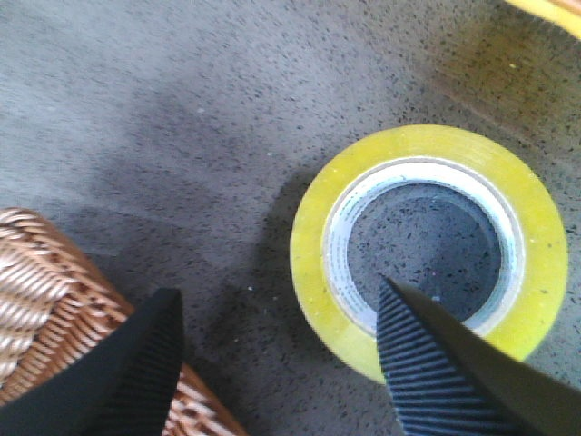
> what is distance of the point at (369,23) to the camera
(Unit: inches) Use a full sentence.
The point at (369,23) has a depth from the camera of 10.8 inches.
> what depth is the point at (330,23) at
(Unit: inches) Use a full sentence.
In camera coordinates, the point at (330,23) has a depth of 11.2 inches.
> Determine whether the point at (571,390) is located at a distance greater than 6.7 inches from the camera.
no
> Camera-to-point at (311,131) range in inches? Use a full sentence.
In this image, the depth of the point at (311,131) is roughly 10.9 inches.
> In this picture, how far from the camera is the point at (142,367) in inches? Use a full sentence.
The point at (142,367) appears at a camera distance of 3.4 inches.
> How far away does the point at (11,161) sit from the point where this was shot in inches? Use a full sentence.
From the lens, the point at (11,161) is about 14.5 inches away.
